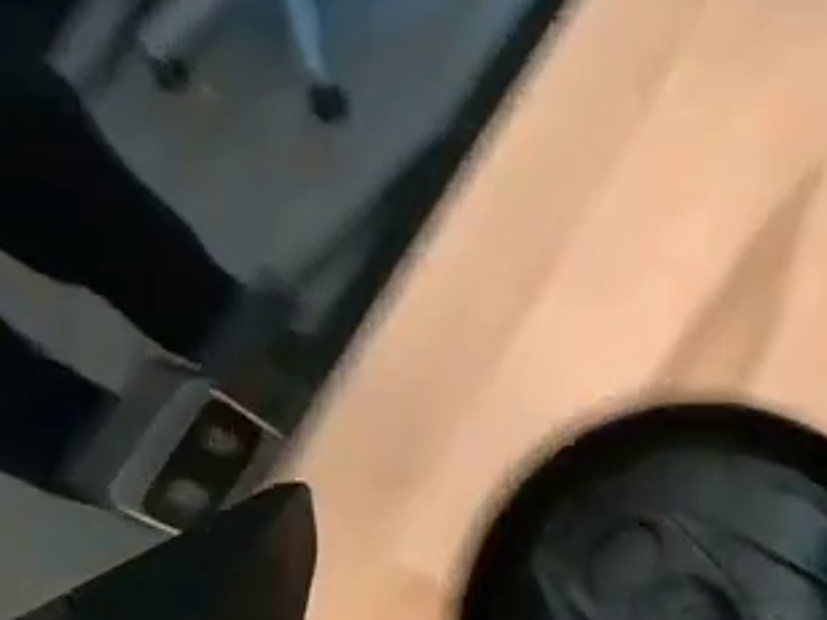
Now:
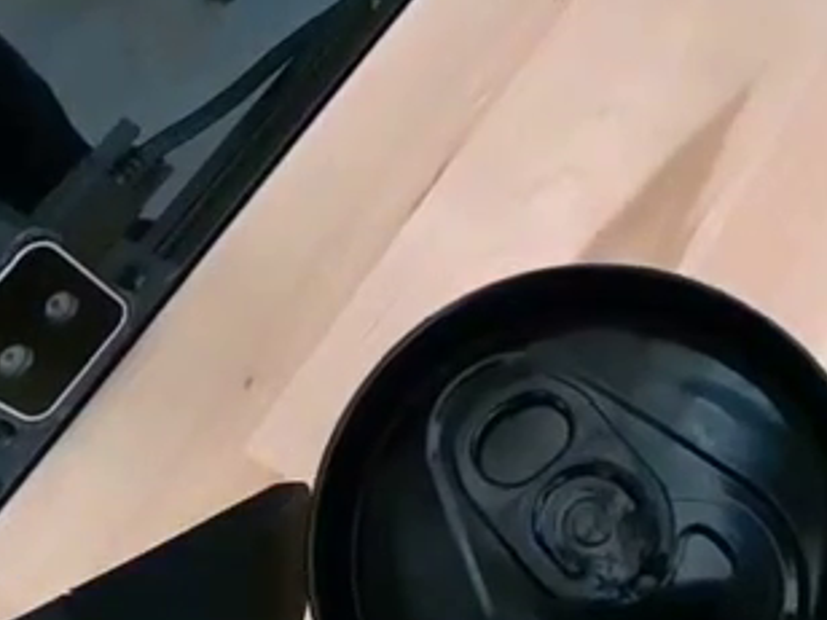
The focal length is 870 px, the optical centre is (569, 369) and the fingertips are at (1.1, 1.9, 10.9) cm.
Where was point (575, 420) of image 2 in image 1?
[665, 540]
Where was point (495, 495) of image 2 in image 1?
[606, 601]
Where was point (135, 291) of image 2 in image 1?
[282, 417]
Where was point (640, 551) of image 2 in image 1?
out of view
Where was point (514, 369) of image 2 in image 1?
[613, 490]
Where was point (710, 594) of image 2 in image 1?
out of view
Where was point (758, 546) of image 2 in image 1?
out of view
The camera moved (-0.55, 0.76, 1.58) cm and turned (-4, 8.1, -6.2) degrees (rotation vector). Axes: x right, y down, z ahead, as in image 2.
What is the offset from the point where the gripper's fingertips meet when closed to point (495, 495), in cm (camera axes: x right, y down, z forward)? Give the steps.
Same point in image 1: (606, 601)
Lens distortion: small
With the camera's turn undone = (606, 601) rotated by (4, -8.1, 6.2) degrees = (461, 534)
Disparity in y = 534 − 495 = 39 px
Pixels from centre = 534 − 369 = 165 px
Depth = (focal length × move down − pixels from centre × move ahead) ÷ disparity = (870 × 0.76 − 165 × 1.58) ÷ 39 = (661.2 − 260.7) ÷ 39 = 400.5 ÷ 39 = 10.3 cm
Right of the camera = (x − centre x) × depth ÷ focal length = (495 − 569) × 10.3 ÷ 870 = -0.9 cm
Down from the camera = (y − centre y) × depth ÷ focal length = (495 − 369) × 10.3 ÷ 870 = 1.5 cm
From the fingertips = (right, down, depth) − fingertips = (-0.9, 1.5, 10.3) − (1.1, 1.9, 10.9) = (-2.0, -0.4, -0.6) cm
Between the fingers? yes
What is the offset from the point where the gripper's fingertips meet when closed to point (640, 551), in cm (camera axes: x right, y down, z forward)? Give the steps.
Same point in image 1: out of view, so can't triangulate
Estimated depth ≈ 9.5 cm
Right of the camera = (x − centre x) × depth ÷ focal length = (640 − 569) × 9.5 ÷ 870 = 0.8 cm
Down from the camera = (y − centre y) × depth ÷ focal length = (551 − 369) × 9.5 ÷ 870 = 2.0 cm
From the fingertips = (right, down, depth) − fingertips = (0.8, 2.0, 9.5) − (1.1, 1.9, 10.9) = (-0.3, 0.1, -1.4) cm
Between the fingers? yes
